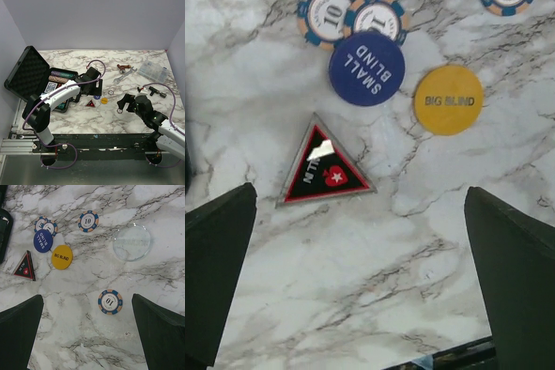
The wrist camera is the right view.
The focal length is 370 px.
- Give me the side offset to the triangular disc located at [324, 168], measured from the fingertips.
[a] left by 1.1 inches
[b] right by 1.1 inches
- a
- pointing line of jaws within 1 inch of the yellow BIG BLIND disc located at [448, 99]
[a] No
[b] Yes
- a
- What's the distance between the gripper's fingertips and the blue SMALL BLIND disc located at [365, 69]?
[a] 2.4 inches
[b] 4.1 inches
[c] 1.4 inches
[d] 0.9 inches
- b
